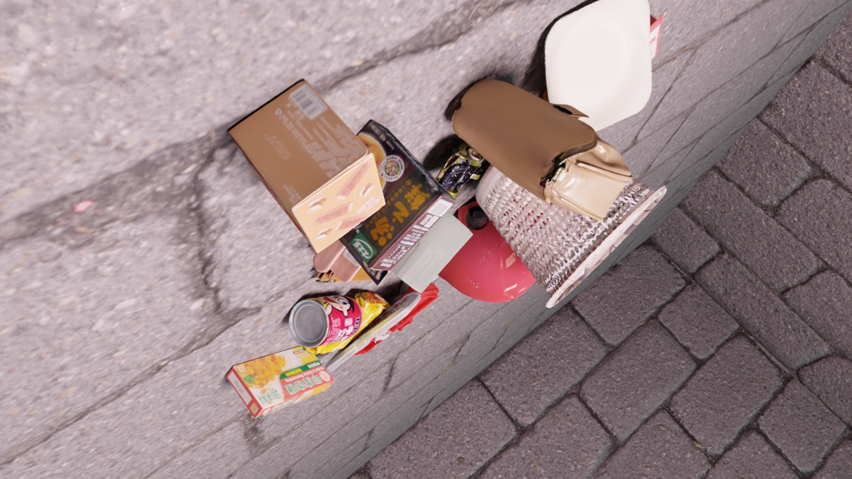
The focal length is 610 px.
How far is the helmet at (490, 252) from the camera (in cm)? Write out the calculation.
Edges: (455, 212), (519, 296)
Real size ≈ 17.8 cm
Apparent size = √((519 - 455)² + (296 - 212)²) = 106 px
Depth = focal length · real size / apparent size = 610 · 17.8 / 106 = 102.4 cm
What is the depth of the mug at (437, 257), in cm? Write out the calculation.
Edges: (462, 223), (404, 283)
Real size ≈ 11.0 cm
Apparent size = √((462 - 404)² + (283 - 223)²) = 83 px
Depth = focal length · real size / apparent size = 610 · 11.0 / 83 = 80.8 cm
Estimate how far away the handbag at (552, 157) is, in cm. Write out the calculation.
Edges: (466, 91), (617, 198)
Real size ≈ 21.0 cm
Apparent size = √((617 - 466)² + (198 - 91)²) = 185 px
Depth = focal length · real size / apparent size = 610 · 21.0 / 185 = 69.2 cm
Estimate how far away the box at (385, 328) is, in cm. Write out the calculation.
Edges: (330, 371), (418, 292)
Real size ≈ 20.4 cm
Apparent size = √((418 - 330)² + (371 - 292)²) = 118 px
Depth = focal length · real size / apparent size = 610 · 20.4 / 118 = 105.5 cm
